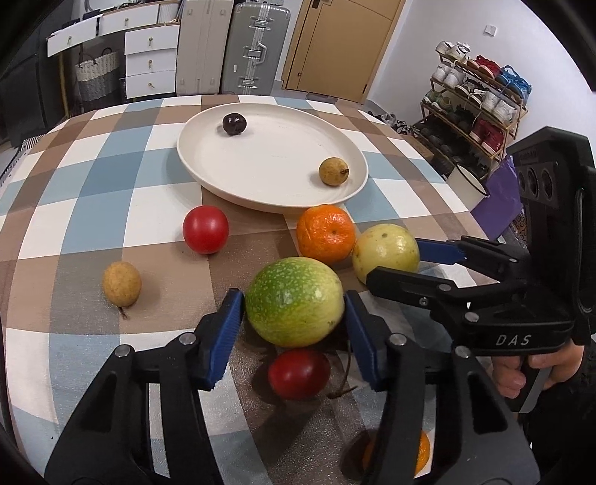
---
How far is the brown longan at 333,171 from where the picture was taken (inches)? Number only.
8.2
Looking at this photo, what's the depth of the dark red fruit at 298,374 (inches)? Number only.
3.7
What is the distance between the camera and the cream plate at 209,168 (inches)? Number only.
7.7
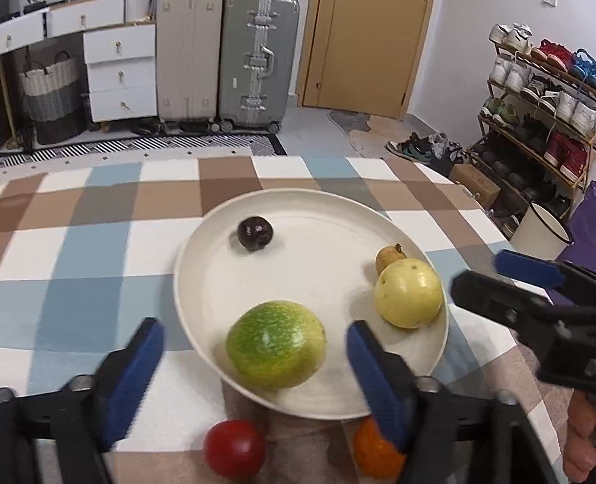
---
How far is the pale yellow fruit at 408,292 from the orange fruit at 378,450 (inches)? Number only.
3.9
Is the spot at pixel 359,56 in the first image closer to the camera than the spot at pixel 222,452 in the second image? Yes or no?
no
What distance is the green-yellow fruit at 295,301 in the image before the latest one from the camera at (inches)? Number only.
3.8
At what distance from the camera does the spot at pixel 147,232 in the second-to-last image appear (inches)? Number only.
5.7
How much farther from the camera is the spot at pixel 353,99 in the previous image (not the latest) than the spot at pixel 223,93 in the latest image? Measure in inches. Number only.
29.0
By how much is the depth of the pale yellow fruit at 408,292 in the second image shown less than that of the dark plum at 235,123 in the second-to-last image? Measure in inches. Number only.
1.8
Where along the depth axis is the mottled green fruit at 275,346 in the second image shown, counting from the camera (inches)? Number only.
5.4
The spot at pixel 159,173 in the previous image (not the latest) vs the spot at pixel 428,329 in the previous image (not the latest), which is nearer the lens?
spot at pixel 428,329 in the previous image (not the latest)
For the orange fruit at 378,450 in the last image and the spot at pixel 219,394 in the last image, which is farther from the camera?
spot at pixel 219,394 in the last image
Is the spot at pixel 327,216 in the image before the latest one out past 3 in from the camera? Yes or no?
yes
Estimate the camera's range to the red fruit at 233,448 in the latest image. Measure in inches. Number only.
4.4
